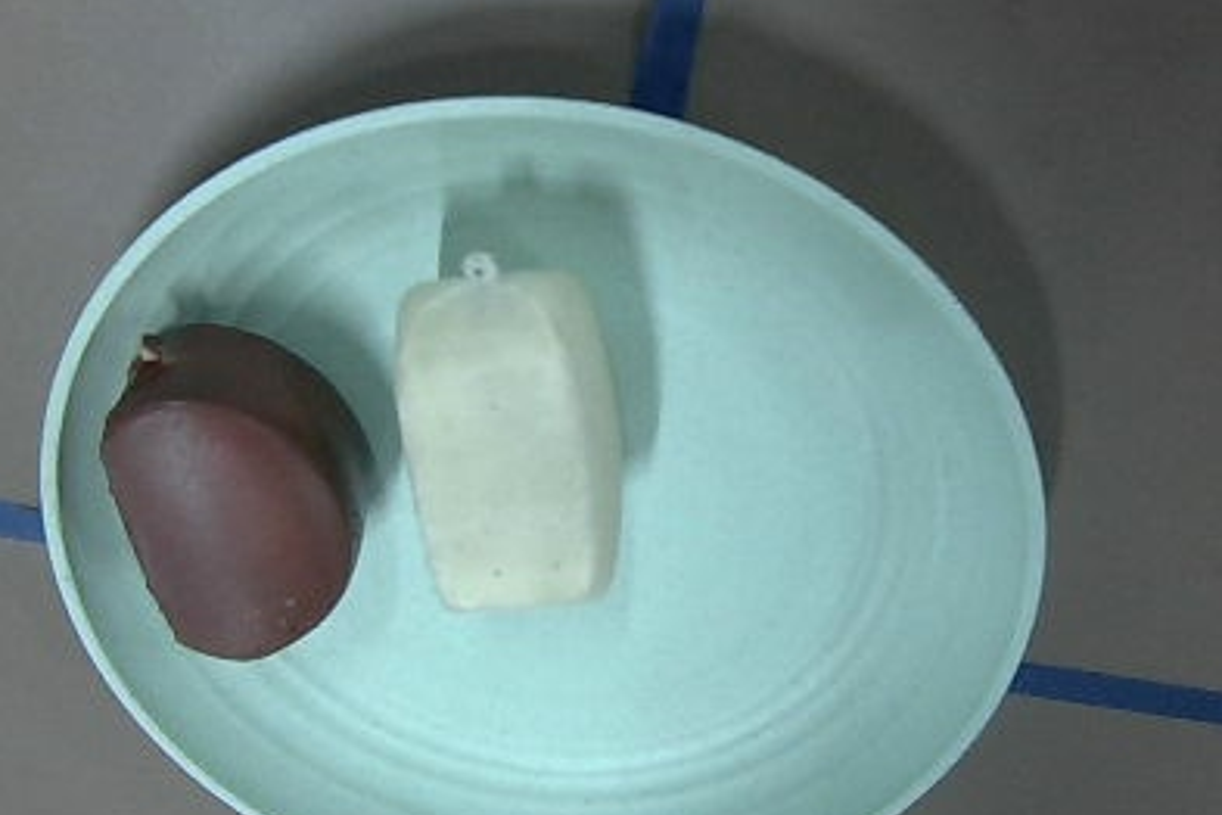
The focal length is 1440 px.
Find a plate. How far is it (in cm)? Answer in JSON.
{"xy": [797, 648], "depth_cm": 32.5}
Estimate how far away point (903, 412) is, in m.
0.289
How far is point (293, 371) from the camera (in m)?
0.279
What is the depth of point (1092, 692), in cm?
33.8
